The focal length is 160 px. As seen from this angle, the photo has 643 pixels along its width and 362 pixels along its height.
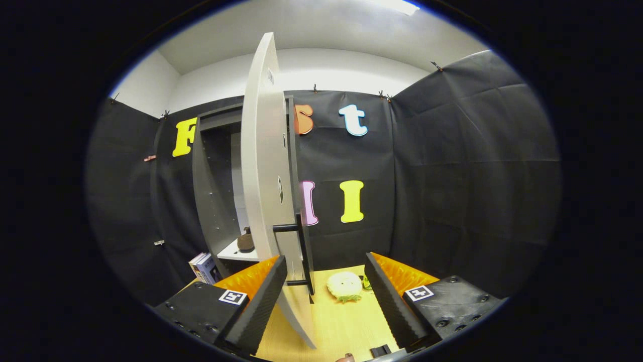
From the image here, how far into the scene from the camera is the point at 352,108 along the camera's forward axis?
0.949m

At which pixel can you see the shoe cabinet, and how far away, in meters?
(211, 201), 0.525 meters

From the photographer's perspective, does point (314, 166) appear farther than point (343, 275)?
Yes

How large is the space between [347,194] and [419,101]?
776mm

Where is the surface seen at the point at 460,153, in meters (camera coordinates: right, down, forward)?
(0.596, -0.172, 0.529)

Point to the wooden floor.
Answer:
(341, 327)

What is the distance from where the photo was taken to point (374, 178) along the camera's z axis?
987 mm

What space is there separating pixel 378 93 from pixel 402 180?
2.449 feet

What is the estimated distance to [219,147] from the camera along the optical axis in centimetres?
60.1

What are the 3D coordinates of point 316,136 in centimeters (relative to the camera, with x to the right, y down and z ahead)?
(-5.6, -35.2, 93.6)

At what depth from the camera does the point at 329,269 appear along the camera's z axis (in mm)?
979

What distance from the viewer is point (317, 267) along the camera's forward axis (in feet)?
3.173

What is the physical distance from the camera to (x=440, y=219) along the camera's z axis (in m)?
0.680

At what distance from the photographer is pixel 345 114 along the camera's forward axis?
37.22 inches

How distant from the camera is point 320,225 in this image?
967 millimetres

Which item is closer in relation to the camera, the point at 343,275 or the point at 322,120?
the point at 343,275

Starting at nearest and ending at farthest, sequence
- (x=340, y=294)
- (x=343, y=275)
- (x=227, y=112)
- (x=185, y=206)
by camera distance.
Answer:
1. (x=227, y=112)
2. (x=340, y=294)
3. (x=343, y=275)
4. (x=185, y=206)

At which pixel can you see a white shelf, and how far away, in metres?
(236, 254), 0.495 metres

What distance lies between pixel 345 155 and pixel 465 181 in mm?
686

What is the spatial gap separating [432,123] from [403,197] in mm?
548
